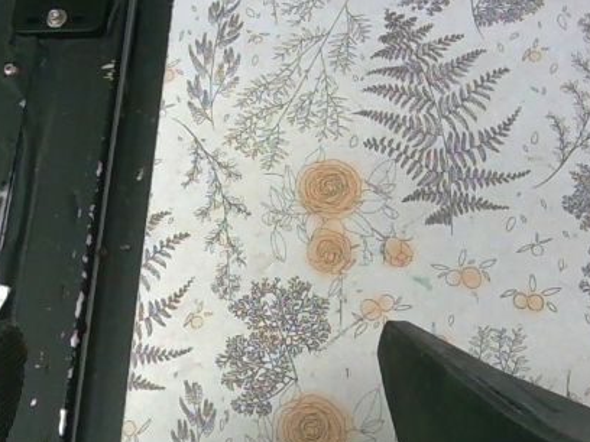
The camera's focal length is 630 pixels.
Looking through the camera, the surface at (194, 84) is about 42.9 cm away.
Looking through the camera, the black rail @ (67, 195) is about 40.0 cm away.
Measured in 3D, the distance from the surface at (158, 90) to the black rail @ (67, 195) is 9.7 cm.
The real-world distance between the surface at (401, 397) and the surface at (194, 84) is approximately 33.2 cm.
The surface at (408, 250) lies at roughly 38.6 cm from the camera.
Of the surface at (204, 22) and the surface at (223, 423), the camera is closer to the surface at (223, 423).
